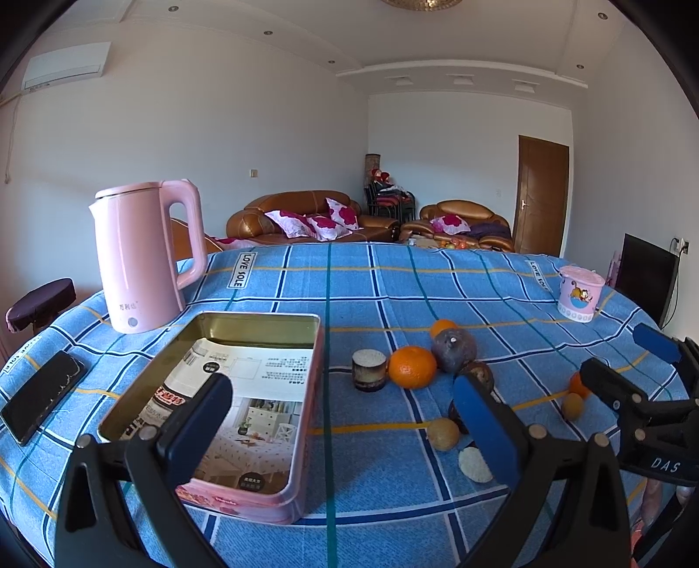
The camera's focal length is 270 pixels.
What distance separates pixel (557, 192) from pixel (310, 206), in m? 3.71 meters
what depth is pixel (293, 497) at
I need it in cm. 11 centimeters
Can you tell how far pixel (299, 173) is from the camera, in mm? 3049 millimeters
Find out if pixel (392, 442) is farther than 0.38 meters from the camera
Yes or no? No
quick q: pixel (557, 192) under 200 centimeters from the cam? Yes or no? No
